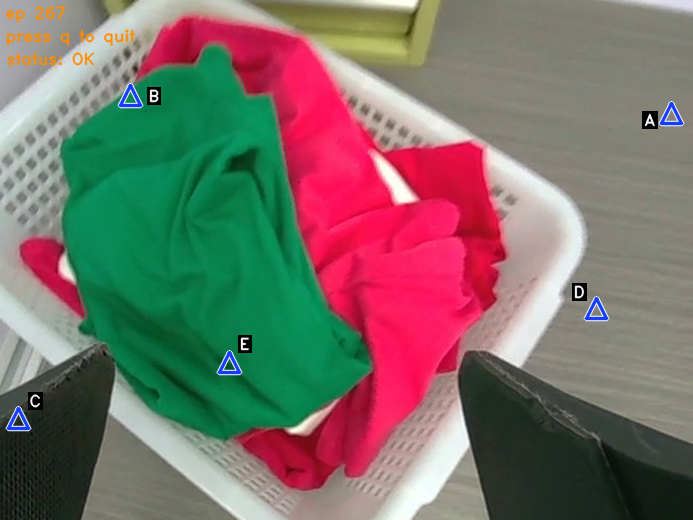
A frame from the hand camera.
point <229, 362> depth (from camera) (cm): 32.5
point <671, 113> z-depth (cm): 53.5
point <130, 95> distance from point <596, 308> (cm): 36.9
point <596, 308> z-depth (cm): 45.0
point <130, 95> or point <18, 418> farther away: point <130, 95>
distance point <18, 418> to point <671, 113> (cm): 58.0
